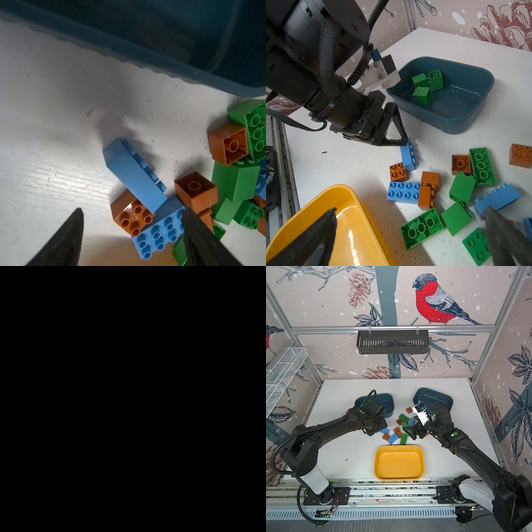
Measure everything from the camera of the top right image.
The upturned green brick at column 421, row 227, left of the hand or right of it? I'd say right.
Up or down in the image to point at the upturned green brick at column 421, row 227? Down in the wrist-cam view.
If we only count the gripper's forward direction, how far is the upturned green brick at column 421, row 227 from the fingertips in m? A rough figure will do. The upturned green brick at column 421, row 227: 0.09 meters.
